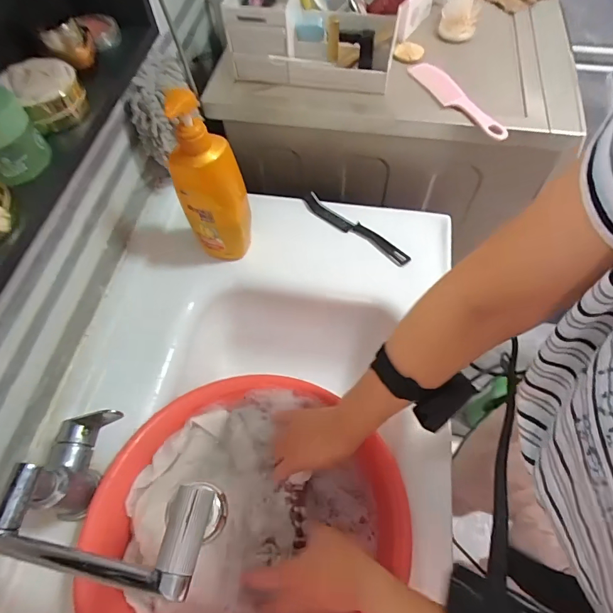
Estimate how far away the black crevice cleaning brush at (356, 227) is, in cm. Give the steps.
Edges: (303, 197), (407, 263)
Physical span across the view ~ 20.0 cm
Span in pixels = sqrt((407 - 303)**2 + (263 - 197)**2) = 123 px
Focal length ~ 400 px
Depth = focal length * physical span / span in pixels = 400 * 20.0 / 123 = 65.0 cm
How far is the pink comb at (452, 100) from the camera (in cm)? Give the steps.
Edges: (416, 64), (499, 141)
Physical span across the view ~ 17.6 cm
Span in pixels = sqrt((499 - 416)**2 + (141 - 64)**2) = 113 px
Depth = focal length * physical span / span in pixels = 400 * 17.6 / 113 = 62.3 cm
